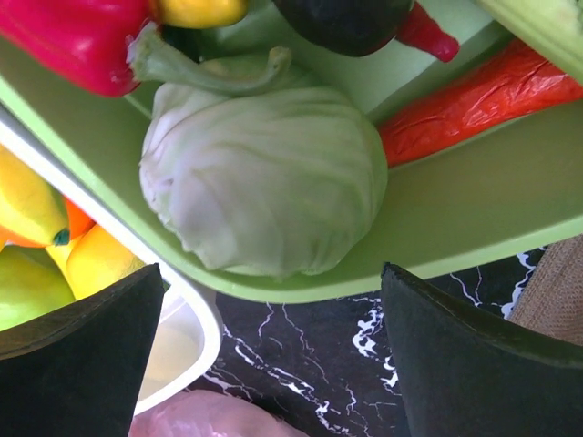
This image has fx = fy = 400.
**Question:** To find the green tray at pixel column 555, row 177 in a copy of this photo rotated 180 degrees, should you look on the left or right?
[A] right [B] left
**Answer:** B

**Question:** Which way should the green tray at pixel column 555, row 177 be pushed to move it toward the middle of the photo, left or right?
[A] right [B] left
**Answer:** B

